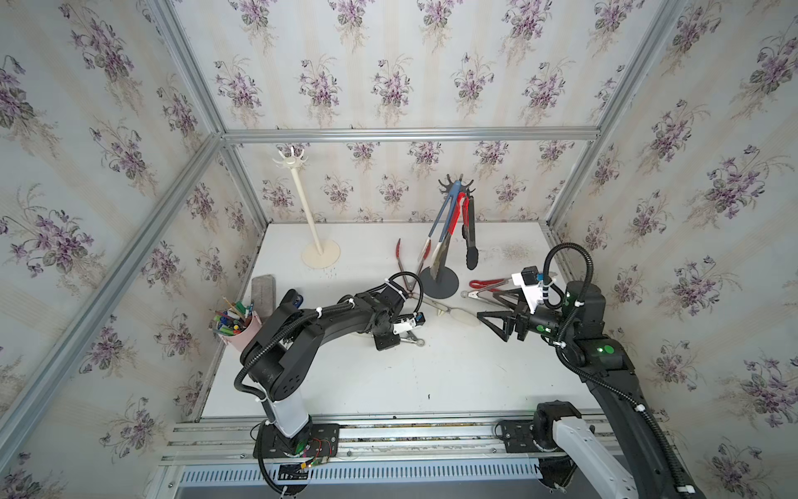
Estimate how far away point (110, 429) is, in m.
0.61
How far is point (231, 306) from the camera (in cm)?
84.9
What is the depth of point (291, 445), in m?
0.64
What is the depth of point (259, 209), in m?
1.19
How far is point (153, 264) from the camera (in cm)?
72.0
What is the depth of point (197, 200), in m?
0.88
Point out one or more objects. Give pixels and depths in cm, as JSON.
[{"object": "red handled steel tongs", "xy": [442, 248], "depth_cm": 84.2}, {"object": "black tipped steel tongs", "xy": [469, 231], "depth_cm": 80.4}, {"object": "cream utensil rack stand", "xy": [319, 254], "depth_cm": 112.0}, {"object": "aluminium front rail", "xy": [469, 438], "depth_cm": 76.3}, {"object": "grey whiteboard eraser", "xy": [263, 293], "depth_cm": 98.3}]
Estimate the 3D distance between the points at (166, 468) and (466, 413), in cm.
73.7
